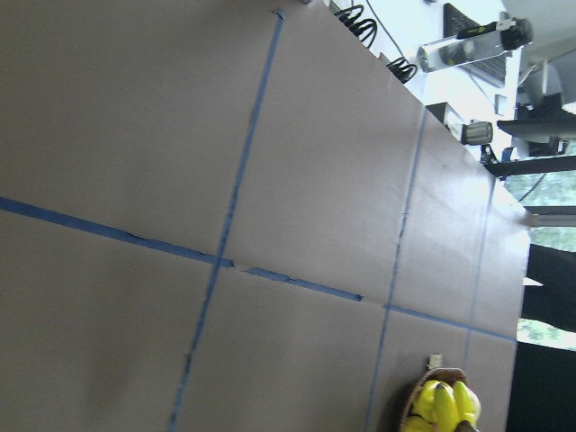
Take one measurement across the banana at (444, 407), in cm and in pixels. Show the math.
Real size ≈ 4.0 cm
Endpoints: (434, 410), (455, 405)
Size in pixels = sqrt((455 - 434)^2 + (410 - 405)^2) = 22 px
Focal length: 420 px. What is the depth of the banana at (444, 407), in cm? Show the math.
Depth = focal length * real size / size in pixels = 420 * 4.0 / 22 = 76.4 cm
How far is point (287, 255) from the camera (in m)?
0.57
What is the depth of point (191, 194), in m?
0.46
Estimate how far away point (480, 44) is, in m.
0.95
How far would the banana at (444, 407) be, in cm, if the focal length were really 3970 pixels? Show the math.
Depth = focal length * real size / size in pixels = 3970 * 4.0 / 22 = 721.8 cm
